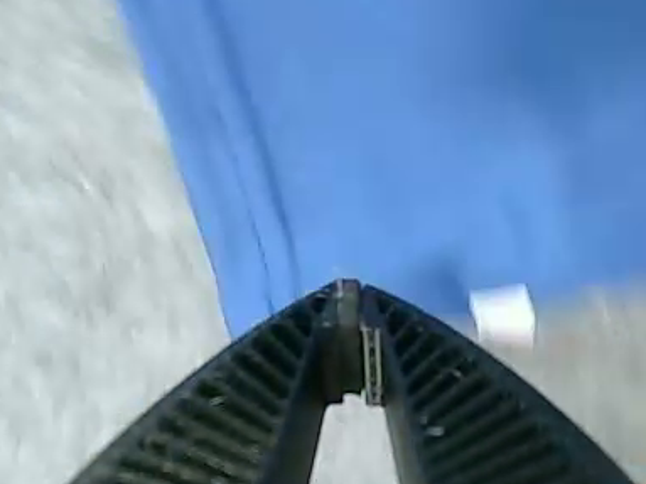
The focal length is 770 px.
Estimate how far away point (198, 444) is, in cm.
8.9
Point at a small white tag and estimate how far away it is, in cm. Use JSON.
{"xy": [505, 316], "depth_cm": 19.2}
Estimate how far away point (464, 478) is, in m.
0.084
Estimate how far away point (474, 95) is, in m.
0.172
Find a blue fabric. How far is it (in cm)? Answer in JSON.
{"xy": [550, 34], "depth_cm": 16.7}
